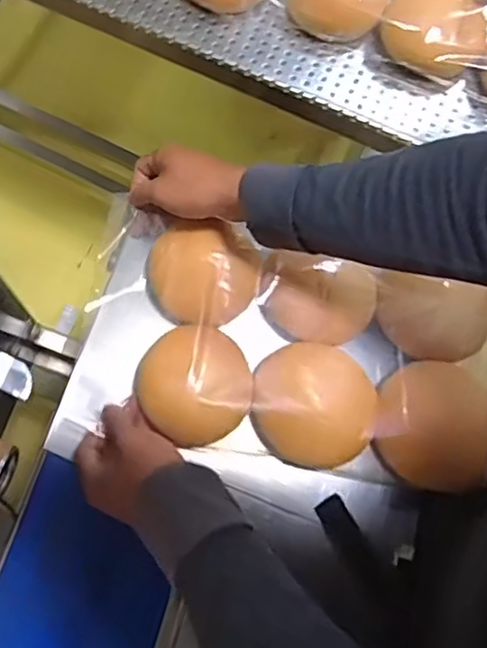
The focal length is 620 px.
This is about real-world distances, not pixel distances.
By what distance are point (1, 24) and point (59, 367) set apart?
1.058 meters

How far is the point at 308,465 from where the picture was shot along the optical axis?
0.579 m

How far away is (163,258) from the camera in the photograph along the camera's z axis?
1.858 ft

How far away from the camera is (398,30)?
588 mm

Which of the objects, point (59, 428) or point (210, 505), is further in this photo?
point (59, 428)

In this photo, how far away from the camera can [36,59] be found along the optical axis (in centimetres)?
140.7

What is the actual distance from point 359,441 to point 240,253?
0.594 feet

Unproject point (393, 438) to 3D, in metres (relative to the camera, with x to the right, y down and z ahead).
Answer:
(0.118, 0.088, 0.584)

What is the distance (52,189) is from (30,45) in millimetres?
379

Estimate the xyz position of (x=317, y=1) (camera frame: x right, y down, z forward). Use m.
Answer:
(0.074, -0.315, 0.576)

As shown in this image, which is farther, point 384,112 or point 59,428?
point 384,112

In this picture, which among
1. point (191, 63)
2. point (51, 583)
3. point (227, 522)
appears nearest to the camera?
point (227, 522)

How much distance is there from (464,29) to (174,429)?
1.500ft

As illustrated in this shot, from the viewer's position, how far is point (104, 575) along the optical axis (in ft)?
2.891

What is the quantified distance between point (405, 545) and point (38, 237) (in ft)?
3.419

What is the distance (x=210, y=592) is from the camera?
1.381 feet

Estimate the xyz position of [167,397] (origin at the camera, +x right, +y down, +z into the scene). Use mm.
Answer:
(-67, 57, 540)

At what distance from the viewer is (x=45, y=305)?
4.642 feet

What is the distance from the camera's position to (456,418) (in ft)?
1.946

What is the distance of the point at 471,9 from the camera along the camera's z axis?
0.608 metres

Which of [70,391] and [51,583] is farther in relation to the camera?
[51,583]

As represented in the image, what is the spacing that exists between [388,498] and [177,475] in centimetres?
21.4

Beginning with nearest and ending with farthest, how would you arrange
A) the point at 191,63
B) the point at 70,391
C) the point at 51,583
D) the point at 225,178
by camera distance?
the point at 225,178 → the point at 70,391 → the point at 191,63 → the point at 51,583
